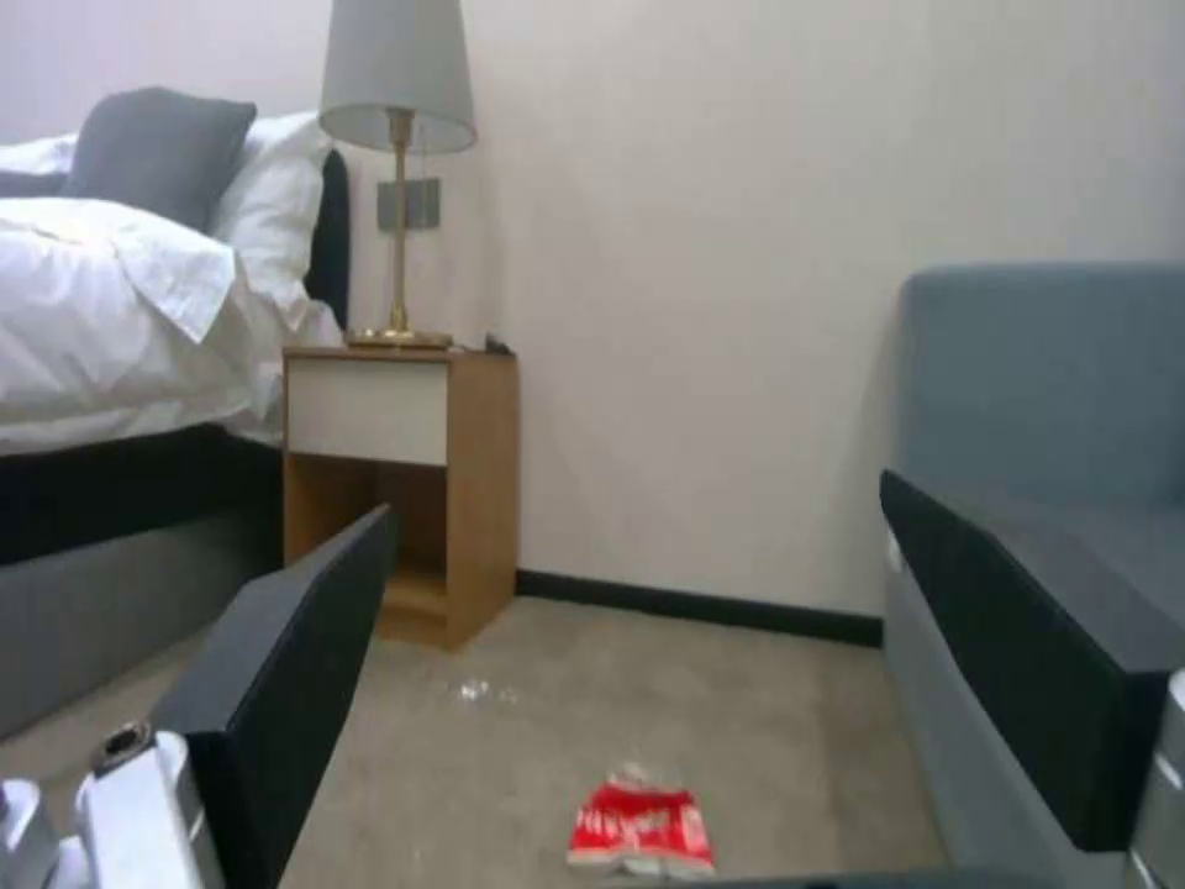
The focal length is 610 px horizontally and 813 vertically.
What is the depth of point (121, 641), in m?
1.03
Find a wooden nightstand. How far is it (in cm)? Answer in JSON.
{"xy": [414, 430], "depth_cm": 116.2}
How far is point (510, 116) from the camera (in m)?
1.43
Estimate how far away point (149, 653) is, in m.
1.09
